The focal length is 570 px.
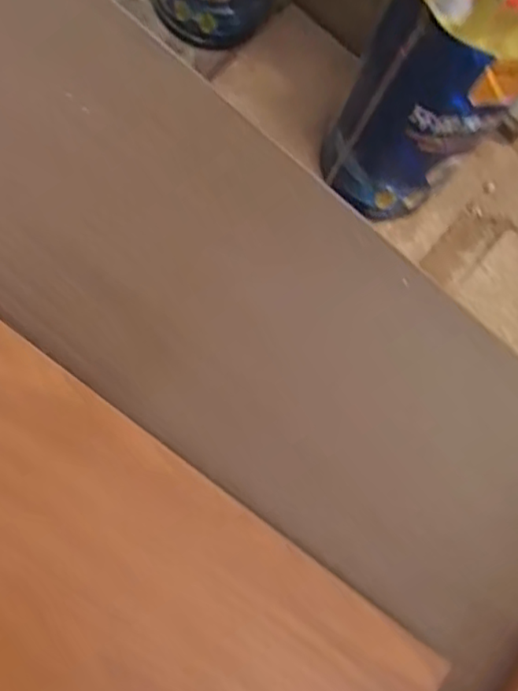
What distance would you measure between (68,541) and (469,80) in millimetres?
892

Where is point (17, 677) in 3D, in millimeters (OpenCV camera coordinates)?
(-206, 283, 421)

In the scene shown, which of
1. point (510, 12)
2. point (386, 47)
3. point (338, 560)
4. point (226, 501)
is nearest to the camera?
point (226, 501)

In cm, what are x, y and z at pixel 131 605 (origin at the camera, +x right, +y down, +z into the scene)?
(-11.2, 23.0, 46.0)

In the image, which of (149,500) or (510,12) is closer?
(149,500)

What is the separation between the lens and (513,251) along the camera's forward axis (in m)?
1.41

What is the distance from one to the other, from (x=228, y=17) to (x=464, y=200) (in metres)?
0.62

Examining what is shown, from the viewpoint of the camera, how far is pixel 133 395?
2.241 ft

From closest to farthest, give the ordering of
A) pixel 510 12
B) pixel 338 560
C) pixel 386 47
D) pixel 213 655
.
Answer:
1. pixel 213 655
2. pixel 338 560
3. pixel 510 12
4. pixel 386 47

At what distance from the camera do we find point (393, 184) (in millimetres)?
1233

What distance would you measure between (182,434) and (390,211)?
794 millimetres

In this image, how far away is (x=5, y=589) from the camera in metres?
0.44

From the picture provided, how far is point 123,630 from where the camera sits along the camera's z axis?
452 millimetres

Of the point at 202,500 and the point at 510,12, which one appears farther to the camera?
the point at 510,12

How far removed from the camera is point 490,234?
55.40 inches

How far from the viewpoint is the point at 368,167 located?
1.21 m

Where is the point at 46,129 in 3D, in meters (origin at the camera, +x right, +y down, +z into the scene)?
(-0.220, -0.211, 0.604)

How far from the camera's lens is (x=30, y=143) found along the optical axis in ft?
1.98

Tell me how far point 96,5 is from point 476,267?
3.332ft

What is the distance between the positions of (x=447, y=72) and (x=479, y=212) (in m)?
0.47

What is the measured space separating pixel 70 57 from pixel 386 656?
623 mm

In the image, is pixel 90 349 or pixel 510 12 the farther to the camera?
pixel 510 12

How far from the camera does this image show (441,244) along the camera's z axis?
1368mm
